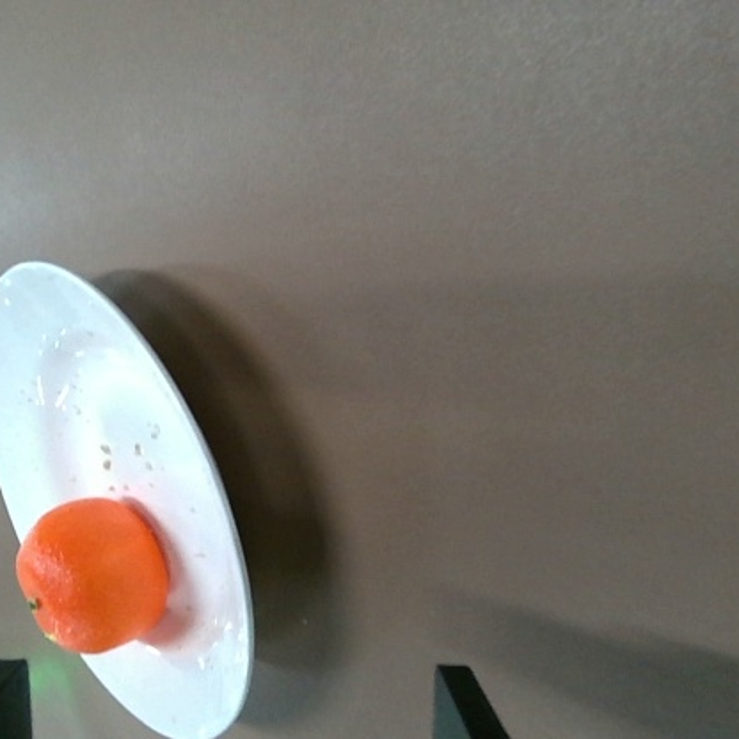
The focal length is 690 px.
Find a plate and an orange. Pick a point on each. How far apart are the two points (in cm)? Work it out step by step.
Plate: at (64, 391), depth ≈ 34.7 cm
Orange: at (95, 574), depth ≈ 30.0 cm
Difference in the image plane ≈ 8.7 cm
Depth difference = 34.7 − 30.0 = 4.7 cm
Distance = √(difference in the image plane² + depth difference²) = √(8.7² + 4.7²) = 9.9 cm
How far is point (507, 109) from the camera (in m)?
0.155
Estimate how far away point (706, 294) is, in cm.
13.7
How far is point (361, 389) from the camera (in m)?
0.213
